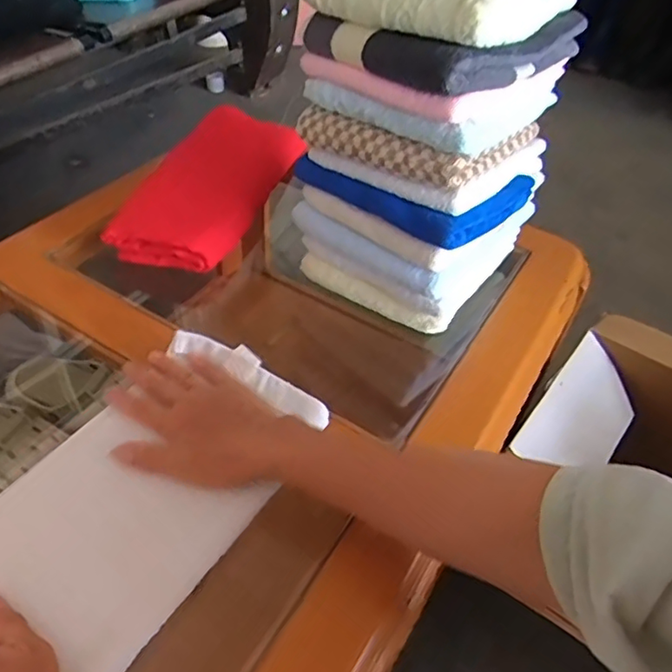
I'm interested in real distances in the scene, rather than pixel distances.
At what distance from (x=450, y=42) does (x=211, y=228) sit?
32.3 centimetres

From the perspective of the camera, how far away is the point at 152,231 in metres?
0.631

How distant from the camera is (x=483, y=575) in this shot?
1.290 ft

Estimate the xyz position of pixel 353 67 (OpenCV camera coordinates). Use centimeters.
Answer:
(1.5, -22.7, 50.1)

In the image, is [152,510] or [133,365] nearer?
[152,510]

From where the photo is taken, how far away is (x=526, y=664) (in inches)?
26.49

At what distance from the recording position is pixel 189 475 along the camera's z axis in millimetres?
449

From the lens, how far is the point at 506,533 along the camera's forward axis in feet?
1.248

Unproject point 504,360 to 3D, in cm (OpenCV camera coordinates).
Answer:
(17.4, 2.5, 61.4)

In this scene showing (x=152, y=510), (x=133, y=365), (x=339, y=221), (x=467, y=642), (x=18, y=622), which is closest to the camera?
(x=18, y=622)

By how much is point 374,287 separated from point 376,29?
234 mm

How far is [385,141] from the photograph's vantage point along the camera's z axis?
0.519 meters

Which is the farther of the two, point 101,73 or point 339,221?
point 101,73

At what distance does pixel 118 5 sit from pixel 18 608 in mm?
1351

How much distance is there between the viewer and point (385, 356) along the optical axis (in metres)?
0.661

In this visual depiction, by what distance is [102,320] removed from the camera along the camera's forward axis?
0.594m

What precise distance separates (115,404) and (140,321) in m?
0.113

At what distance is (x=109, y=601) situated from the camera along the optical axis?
1.314ft

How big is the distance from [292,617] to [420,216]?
1.091 feet

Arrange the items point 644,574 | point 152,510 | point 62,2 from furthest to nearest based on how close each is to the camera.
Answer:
1. point 62,2
2. point 152,510
3. point 644,574

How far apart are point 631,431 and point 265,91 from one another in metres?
1.464

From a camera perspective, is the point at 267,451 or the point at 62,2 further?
the point at 62,2

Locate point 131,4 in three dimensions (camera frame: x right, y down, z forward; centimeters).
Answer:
(-47.1, -76.2, 136.0)
